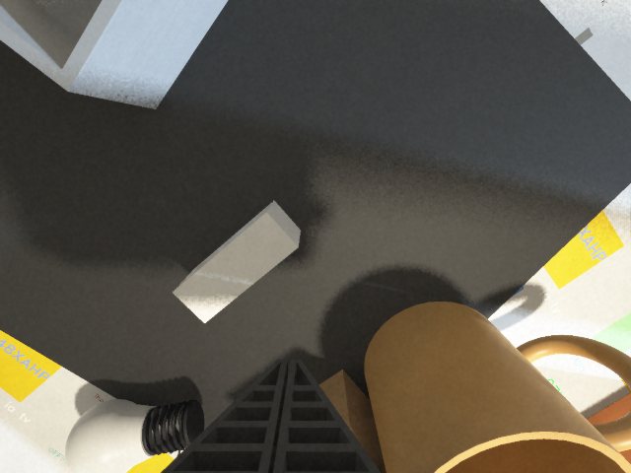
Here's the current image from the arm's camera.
[request] Does the bulb at (130,435) lie farther from the camera than the block at (240,262)?
[reply] Yes
[request] How far is it from the spot at (344,267) over to the block at (240,262), in cm?
[reply] Roughly 6.3 centimetres.
[request] How much depth separates the spot at (374,33) from the spot at (233,378), in cm?
[reply] It's 5.2 centimetres deeper.
[request] depth of the mug at (483,398)
I need it in cm.
[reply] I'd say 12.8 centimetres.
[request] Am I right that the spot at (344,267) is closer to the camera than the spot at (200,287), or not?
[reply] No
[request] Range to the spot at (436,113), in cm?
[reply] 17.3 centimetres, roughly.
[request] Depth check: which is nearer the camera, the spot at (316,285) or the spot at (375,63)?
[reply] The spot at (375,63) is nearer the lens.
